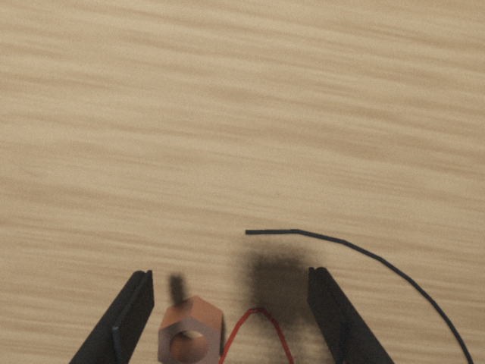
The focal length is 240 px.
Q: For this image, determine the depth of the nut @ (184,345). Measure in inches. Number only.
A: 6.6
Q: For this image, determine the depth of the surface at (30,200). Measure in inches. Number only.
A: 6.1
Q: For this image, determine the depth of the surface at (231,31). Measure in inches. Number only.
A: 5.5
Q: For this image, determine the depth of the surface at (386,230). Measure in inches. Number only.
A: 6.5
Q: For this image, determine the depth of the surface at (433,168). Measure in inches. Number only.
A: 6.2
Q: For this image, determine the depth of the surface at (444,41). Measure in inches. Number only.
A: 5.7
